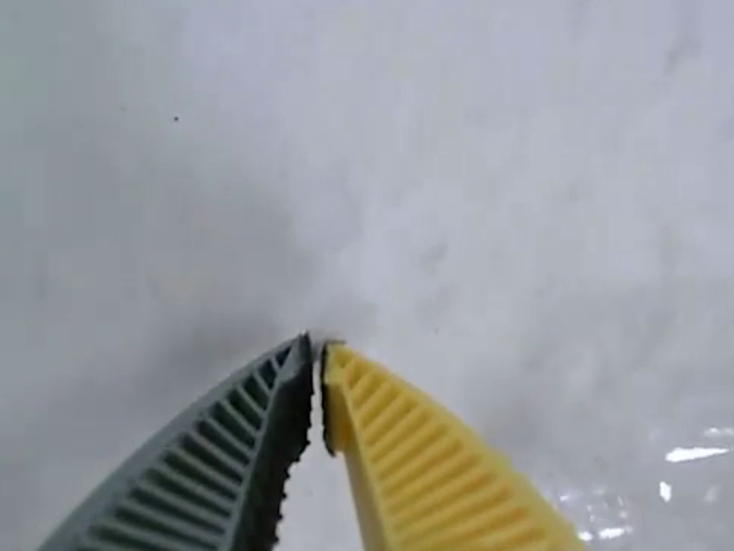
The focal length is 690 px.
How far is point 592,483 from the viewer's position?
0.158 meters

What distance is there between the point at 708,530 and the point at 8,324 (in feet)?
0.528

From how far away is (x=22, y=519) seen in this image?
0.149m

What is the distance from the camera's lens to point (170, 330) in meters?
0.152

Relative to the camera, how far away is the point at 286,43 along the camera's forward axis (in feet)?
0.505

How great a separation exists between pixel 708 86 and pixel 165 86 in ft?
0.410

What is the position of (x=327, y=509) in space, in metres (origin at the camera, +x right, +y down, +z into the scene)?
(-0.009, 0.051, 0.155)

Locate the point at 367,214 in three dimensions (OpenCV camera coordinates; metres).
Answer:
(0.000, -0.014, 0.156)

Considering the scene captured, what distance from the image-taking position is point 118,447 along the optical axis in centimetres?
15.1

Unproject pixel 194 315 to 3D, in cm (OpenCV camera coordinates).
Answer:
(-3.8, 0.9, 15.3)

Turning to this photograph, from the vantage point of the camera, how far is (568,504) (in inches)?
6.29

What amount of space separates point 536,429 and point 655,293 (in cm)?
4.2

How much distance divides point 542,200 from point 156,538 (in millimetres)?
111

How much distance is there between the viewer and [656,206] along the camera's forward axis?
162 mm

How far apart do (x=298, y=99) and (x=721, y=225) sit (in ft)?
0.334

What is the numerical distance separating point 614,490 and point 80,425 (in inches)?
4.67

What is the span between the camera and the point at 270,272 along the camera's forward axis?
0.155 metres

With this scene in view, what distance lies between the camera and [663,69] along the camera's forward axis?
161 mm

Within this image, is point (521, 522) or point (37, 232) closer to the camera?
point (521, 522)

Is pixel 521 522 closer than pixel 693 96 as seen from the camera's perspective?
Yes

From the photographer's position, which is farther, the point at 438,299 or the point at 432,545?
the point at 438,299
